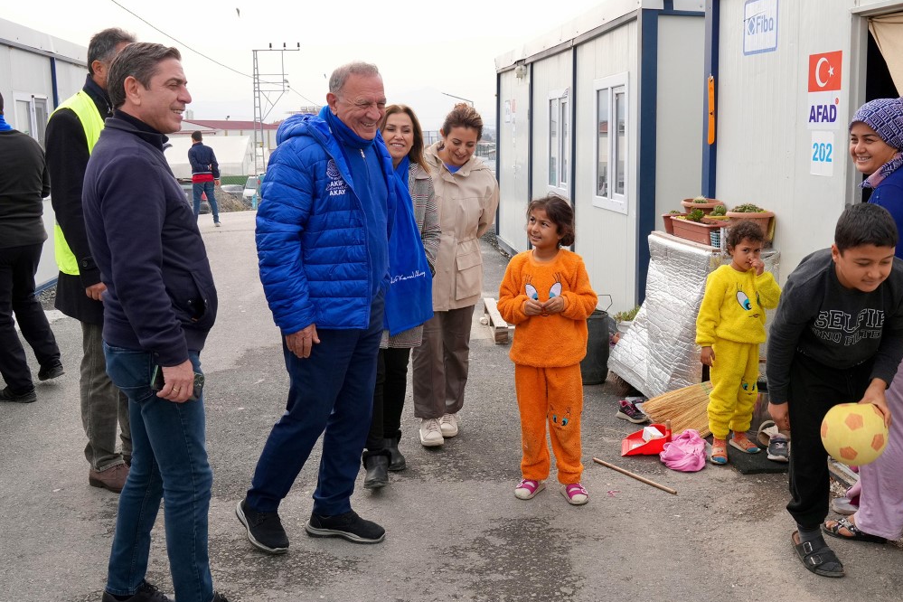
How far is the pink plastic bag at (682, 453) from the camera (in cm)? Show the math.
Edges: (659, 453), (706, 452)
Real size ≈ 27.5 cm
Size in the image = sqrt((706 - 659)^2 + (453 - 452)^2) = 47 px
Focal length ≈ 1010 px
Distance from the camera = focal length * real size / size in the image = 1010 * 27.5 / 47 = 591.0 cm
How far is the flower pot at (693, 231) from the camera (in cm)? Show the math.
Edges: (672, 224), (720, 238)
Real size ≈ 35.8 cm
Size in the image = sqrt((720 - 672)^2 + (238 - 224)^2) = 50 px
Distance from the camera = focal length * real size / size in the image = 1010 * 35.8 / 50 = 723.2 cm
